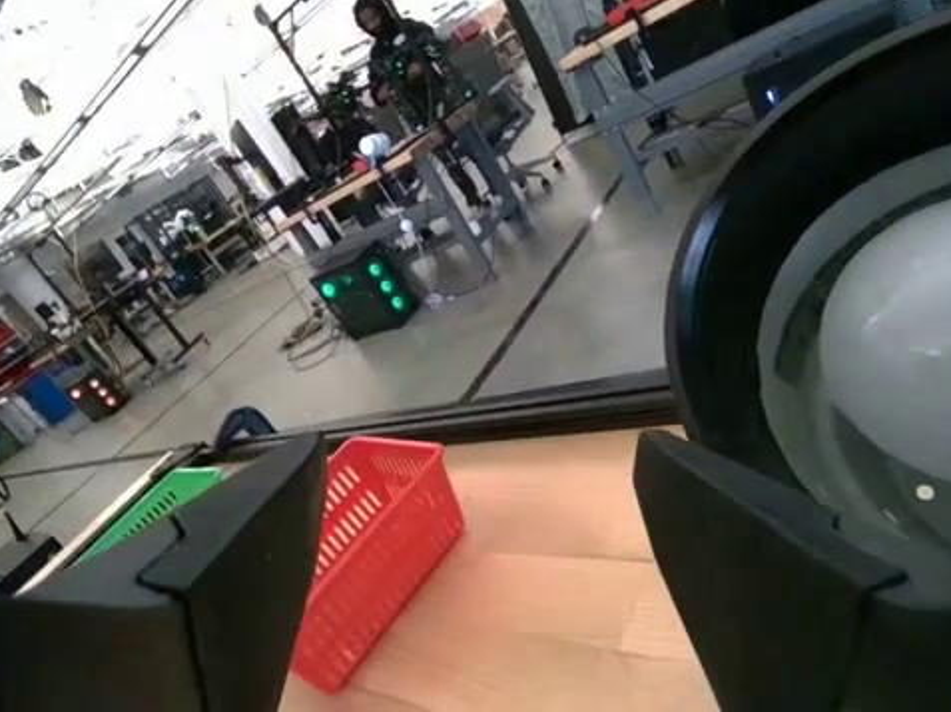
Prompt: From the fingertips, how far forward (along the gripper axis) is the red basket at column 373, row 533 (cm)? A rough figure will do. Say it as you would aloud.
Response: twenty centimetres

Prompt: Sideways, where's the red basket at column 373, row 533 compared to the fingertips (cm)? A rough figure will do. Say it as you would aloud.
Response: left by four centimetres

